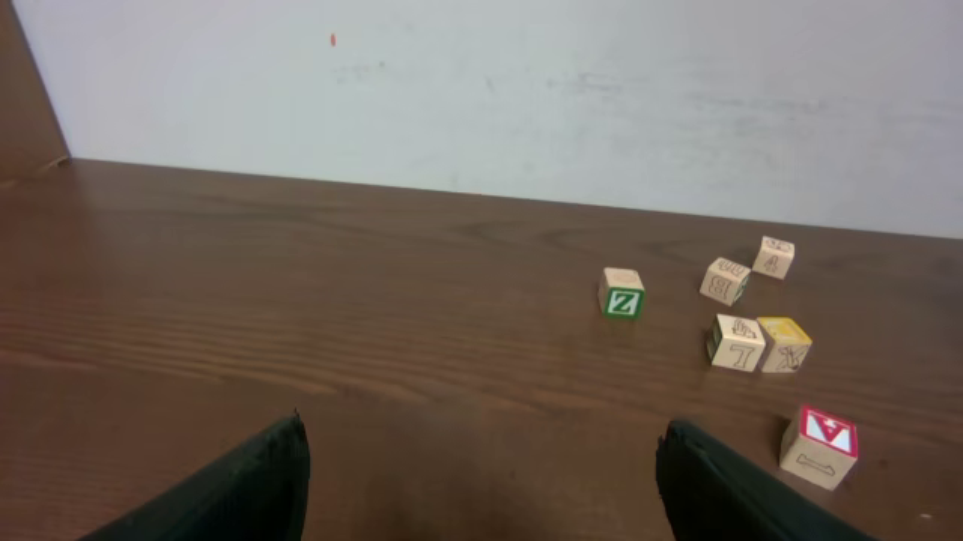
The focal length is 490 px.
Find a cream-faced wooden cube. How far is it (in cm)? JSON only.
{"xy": [820, 445], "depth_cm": 27.5}
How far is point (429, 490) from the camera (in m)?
0.263
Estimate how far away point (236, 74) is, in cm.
55.2
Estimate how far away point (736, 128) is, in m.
0.552
